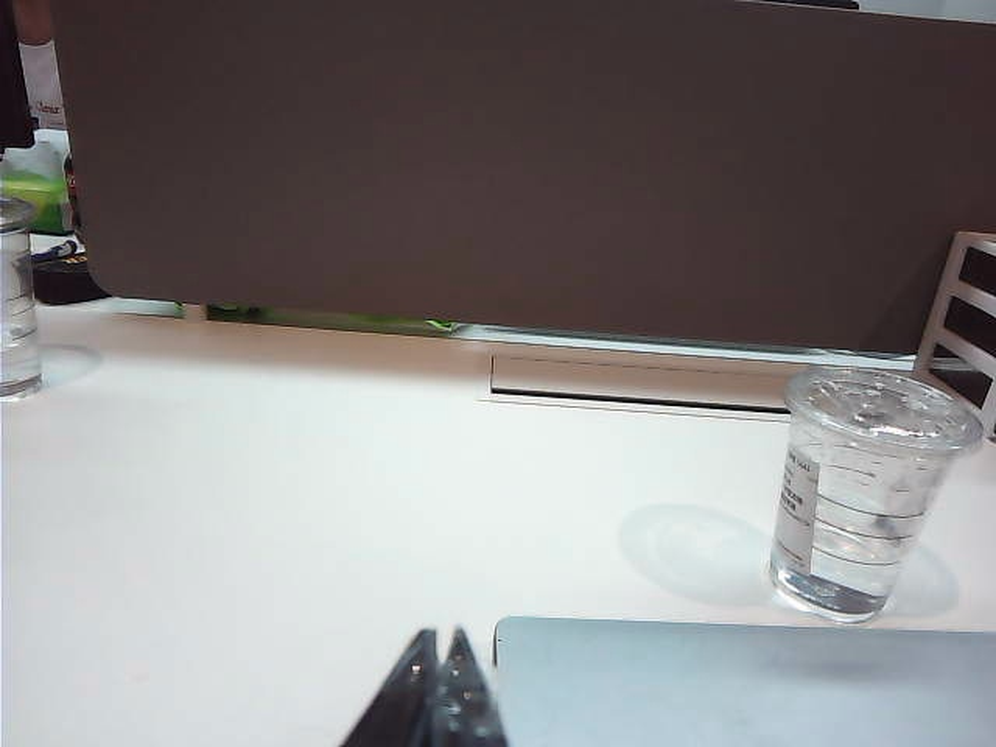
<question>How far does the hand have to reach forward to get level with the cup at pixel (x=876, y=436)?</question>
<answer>0.220 meters.</answer>
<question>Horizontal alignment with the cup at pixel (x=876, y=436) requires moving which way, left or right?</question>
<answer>Right.</answer>
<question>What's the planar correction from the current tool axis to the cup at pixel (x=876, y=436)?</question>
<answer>0.182 meters to the right, 0.111 meters down.</answer>
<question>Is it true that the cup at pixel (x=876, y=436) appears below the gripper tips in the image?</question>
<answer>No.</answer>
